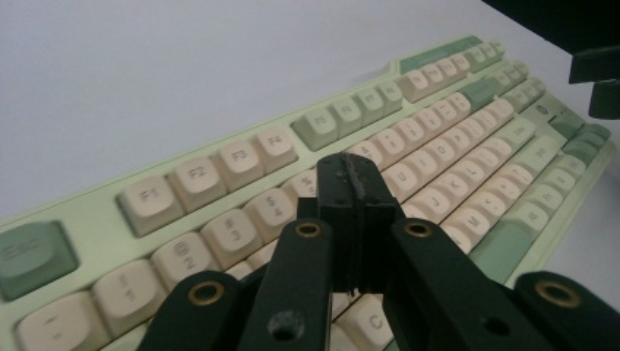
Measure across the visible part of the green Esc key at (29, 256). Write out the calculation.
Actual span ~ 1.9 cm
Endpoints: (16, 228), (43, 284)
Span in pixels = sqrt((43 - 16)**2 + (284 - 228)**2) = 62 px
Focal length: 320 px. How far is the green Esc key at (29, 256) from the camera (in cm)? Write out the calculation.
Depth = focal length * actual span / span in pixels = 320 * 1.9 / 62 = 9.8 cm
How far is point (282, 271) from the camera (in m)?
0.06
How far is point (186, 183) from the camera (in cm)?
12.0
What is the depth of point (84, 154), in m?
0.16
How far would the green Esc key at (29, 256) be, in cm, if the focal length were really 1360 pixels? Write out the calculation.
Depth = focal length * actual span / span in pixels = 1360 * 1.9 / 62 = 41.7 cm
